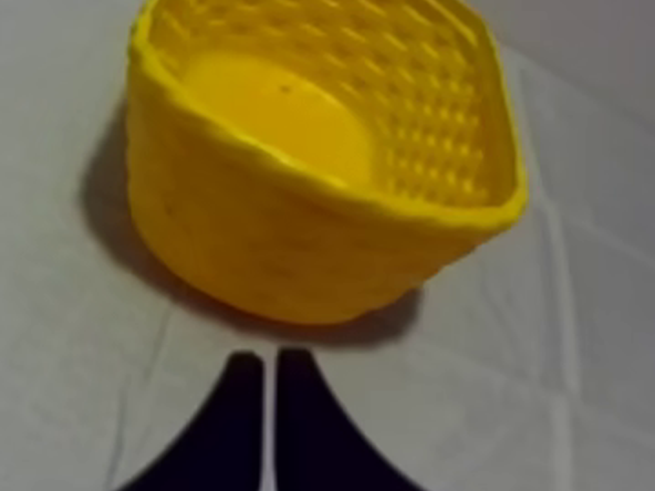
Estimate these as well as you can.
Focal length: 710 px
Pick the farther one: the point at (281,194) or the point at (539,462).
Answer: the point at (539,462)
